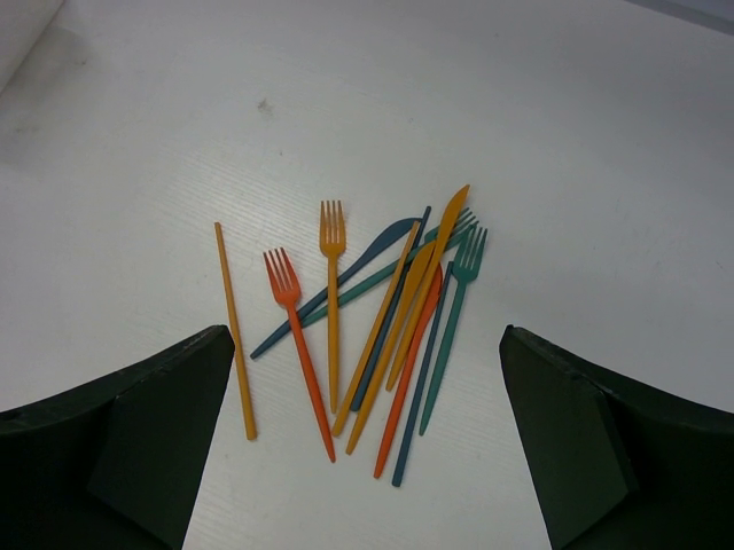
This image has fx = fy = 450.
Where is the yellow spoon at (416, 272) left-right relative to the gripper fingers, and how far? Approximately 4.4 centimetres right.
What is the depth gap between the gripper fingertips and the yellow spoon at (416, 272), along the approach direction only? 16.9 centimetres in the pointing direction.
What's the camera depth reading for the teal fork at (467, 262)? Its depth is about 38.7 centimetres.
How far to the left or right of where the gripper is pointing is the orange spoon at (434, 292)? 5.9 centimetres right, more or less.
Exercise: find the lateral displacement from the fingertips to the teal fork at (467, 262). About 8.8 centimetres right.
